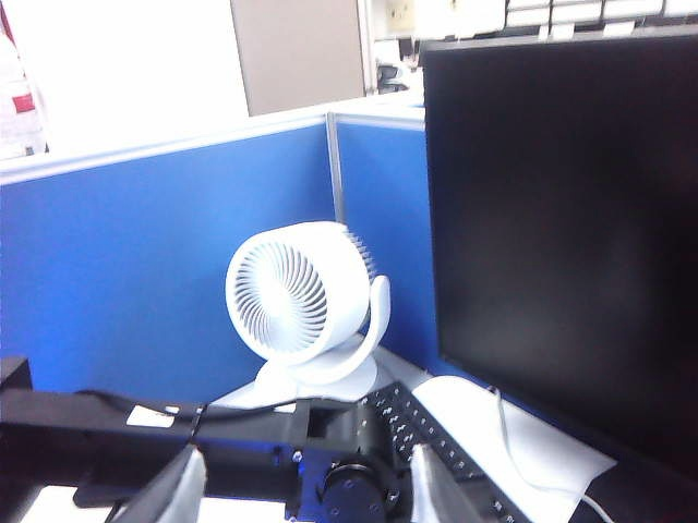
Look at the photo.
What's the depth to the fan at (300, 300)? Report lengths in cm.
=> Around 69.0 centimetres.
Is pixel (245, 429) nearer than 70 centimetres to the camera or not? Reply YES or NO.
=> YES.
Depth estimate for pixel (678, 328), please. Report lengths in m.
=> Around 0.379 metres.
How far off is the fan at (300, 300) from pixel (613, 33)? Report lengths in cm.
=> Around 47.9 centimetres.
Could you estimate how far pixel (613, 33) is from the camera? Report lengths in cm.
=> Around 34.8 centimetres.
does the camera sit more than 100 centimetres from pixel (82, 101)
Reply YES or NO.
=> YES.
